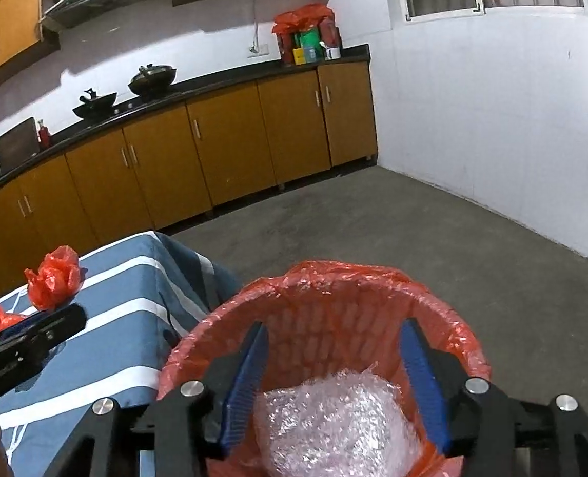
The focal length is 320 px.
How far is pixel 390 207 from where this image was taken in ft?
5.105

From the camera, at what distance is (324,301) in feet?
1.148

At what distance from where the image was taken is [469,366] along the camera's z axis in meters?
0.206

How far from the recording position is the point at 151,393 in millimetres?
254

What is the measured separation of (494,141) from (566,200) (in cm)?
43.0

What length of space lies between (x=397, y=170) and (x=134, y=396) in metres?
1.999

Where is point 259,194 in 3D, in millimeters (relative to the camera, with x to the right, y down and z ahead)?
(-221, -278, 2014)

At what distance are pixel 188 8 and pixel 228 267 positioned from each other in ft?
6.058

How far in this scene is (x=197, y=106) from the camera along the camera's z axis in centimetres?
158.1

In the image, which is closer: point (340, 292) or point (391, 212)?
point (340, 292)

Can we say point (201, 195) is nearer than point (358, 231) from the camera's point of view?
No

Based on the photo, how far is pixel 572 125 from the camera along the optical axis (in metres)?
0.762

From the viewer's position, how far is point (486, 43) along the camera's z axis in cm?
97.8

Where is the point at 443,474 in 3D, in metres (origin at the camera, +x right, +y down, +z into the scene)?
(0.085, 0.143, 0.136)

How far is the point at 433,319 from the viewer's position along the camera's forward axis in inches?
10.63

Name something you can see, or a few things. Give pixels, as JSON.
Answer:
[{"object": "lined bin", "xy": [459, 350]}]

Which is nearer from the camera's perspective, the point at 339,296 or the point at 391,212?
the point at 339,296

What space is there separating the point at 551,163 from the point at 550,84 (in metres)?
0.321
